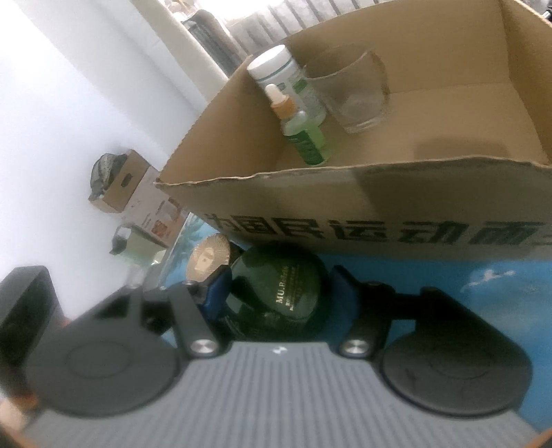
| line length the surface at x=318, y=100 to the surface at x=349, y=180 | 9.1 inches |
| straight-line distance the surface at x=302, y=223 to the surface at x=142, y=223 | 51.8 inches |
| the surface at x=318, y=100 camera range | 11.6 inches |
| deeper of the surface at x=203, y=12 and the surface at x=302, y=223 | the surface at x=203, y=12 |
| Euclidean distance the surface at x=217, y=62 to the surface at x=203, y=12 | 14.3 inches |
